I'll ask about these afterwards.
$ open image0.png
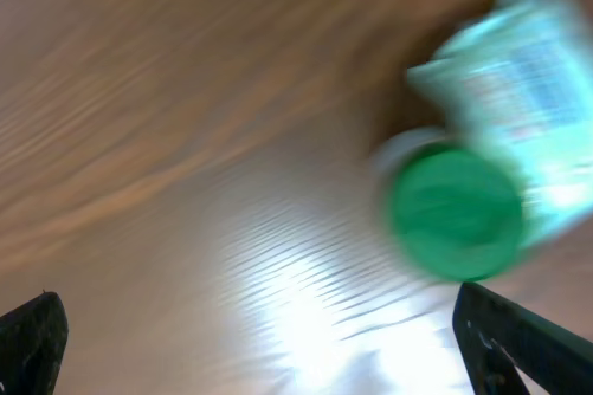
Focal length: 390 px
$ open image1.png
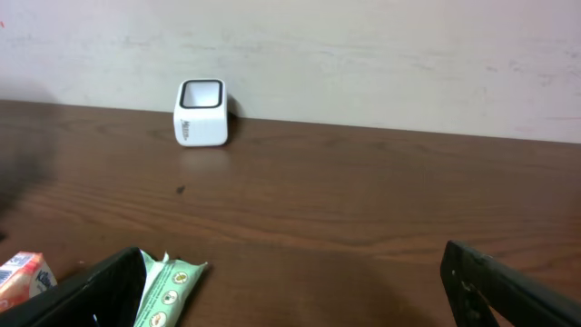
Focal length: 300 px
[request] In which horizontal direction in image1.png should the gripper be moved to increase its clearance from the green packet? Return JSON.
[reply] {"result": "right"}
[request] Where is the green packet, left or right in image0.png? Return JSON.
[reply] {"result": "right"}
